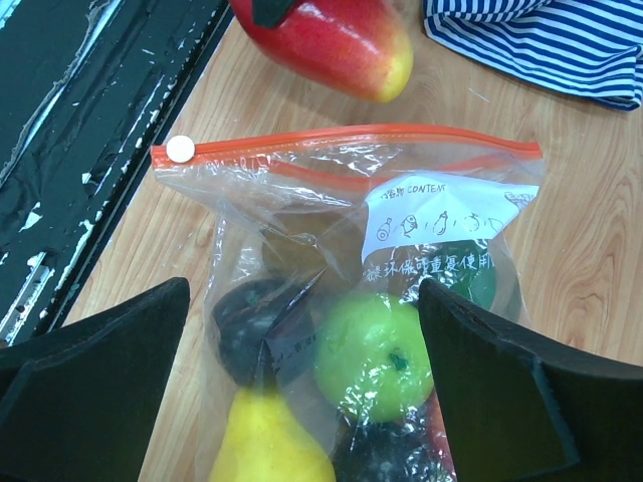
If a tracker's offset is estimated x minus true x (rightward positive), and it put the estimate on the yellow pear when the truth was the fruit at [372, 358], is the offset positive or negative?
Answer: negative
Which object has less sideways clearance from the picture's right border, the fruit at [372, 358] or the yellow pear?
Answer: the fruit
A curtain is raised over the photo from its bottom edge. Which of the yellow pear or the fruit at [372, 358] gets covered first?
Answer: the yellow pear
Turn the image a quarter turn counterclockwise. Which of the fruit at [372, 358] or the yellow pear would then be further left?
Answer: the fruit
